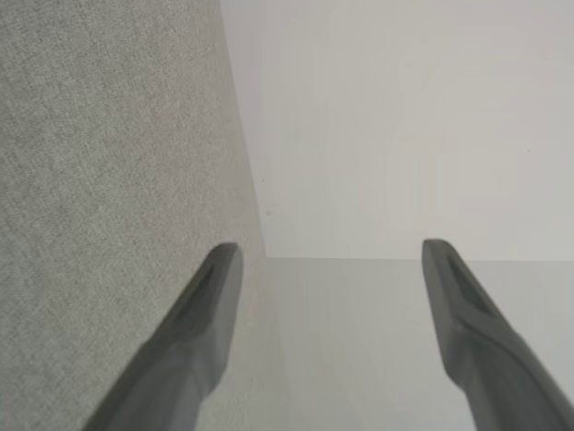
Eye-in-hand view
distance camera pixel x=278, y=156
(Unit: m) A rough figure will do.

0.72

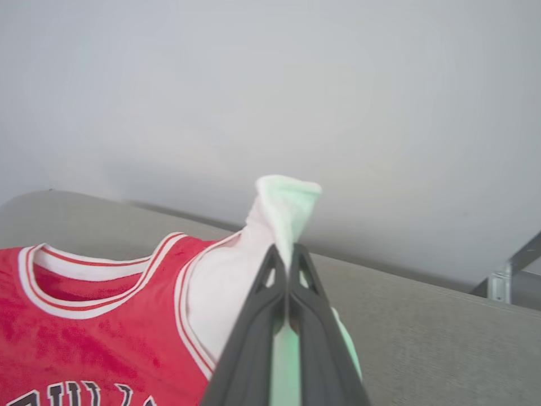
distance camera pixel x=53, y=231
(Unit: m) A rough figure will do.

0.43

